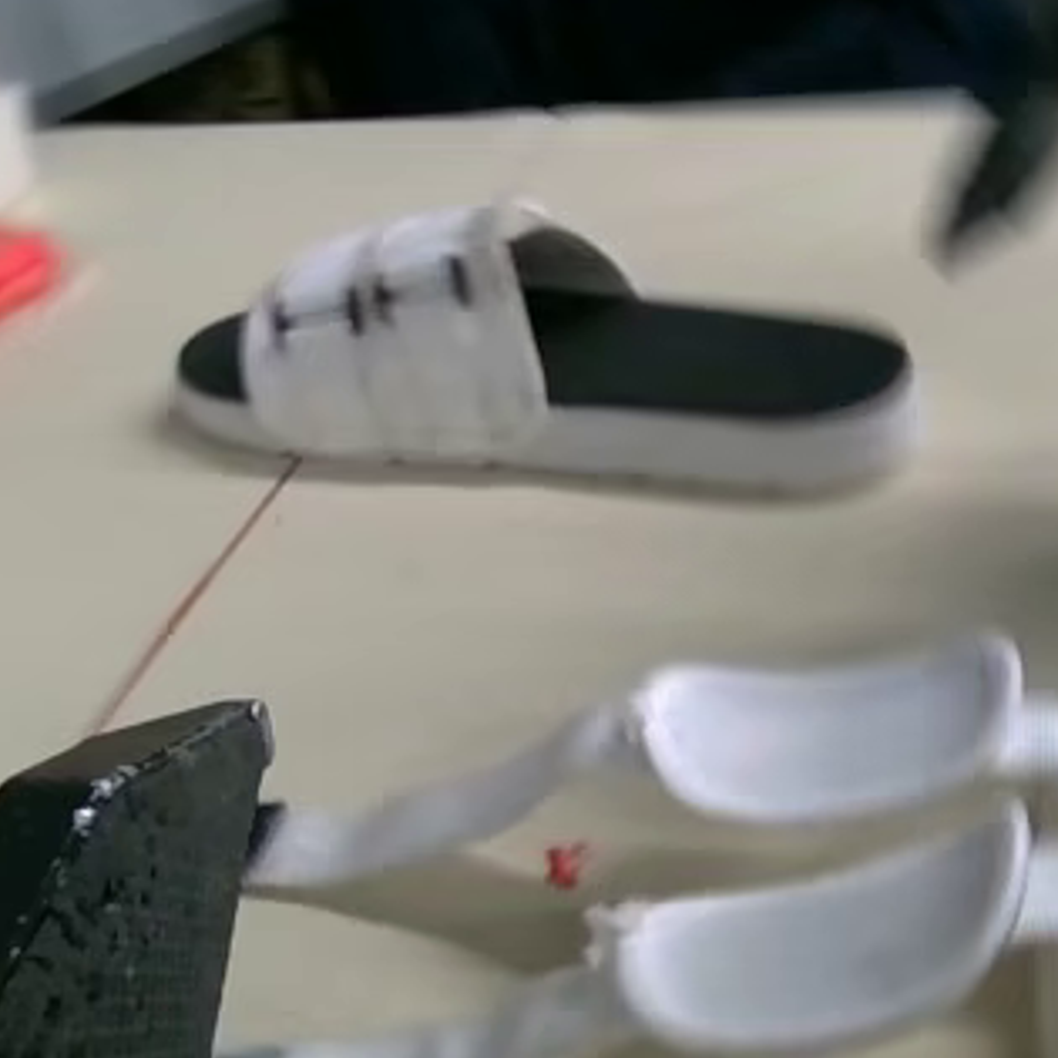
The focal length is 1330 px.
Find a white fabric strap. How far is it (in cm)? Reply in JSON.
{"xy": [391, 347], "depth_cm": 39.7}
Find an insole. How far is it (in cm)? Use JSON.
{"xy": [586, 350], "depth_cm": 42.0}
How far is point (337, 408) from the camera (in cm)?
40.7
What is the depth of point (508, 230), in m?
0.411
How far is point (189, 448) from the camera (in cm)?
43.9
